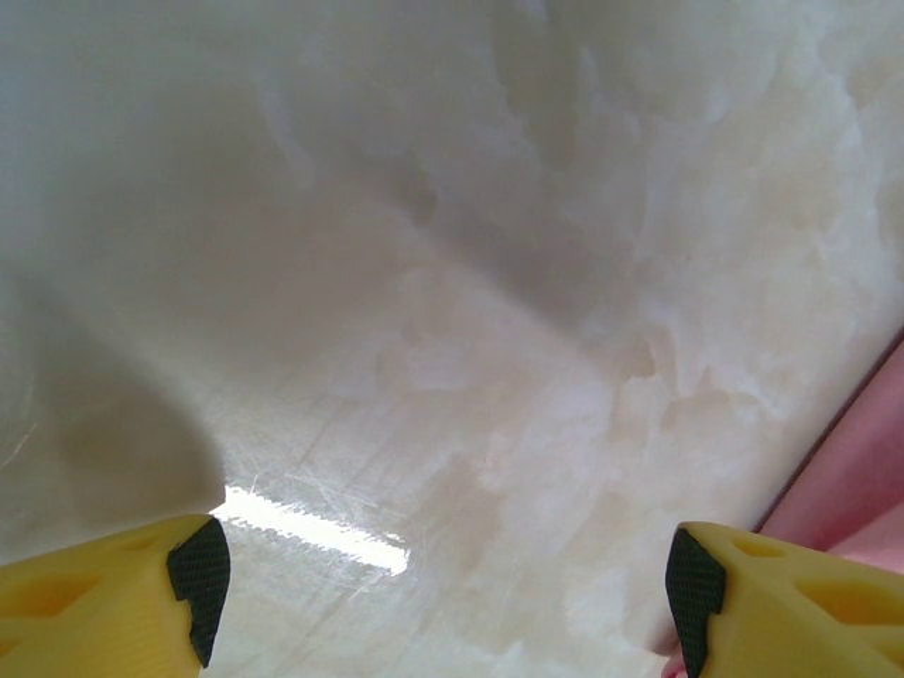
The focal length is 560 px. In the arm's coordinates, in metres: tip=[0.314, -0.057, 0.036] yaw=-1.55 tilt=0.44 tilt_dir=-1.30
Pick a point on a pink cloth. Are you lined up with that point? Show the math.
Pink cloth: pixel (842, 507)
Spot straight below the gripper: (398, 474)
Error right in the image ≈ 0.136 m
Error up in the image ≈ -0.040 m
Image right, in the arm's axes = (cos(yaw), sin(yaw)) = (cos(-1.55), sin(-1.55)) = (0.021, -1.000)
Image up, in the arm's axes = (-sin(yaw), cos(yaw)) = (1.000, 0.021)
Move = error right · image right + error up · image up = 0.136 · (0.021, -1.000) + (-0.040) · (1.000, 0.021) = (-0.037, -0.137) m
New position = tip + move = (0.314, -0.057) + (-0.037, -0.137) = (0.277, -0.194) m
Length of the move = √((-0.037)² + (-0.137)²) = 0.142 m
Lined up (within 0.02 m)? 0.142 ≥ 0.02, so no
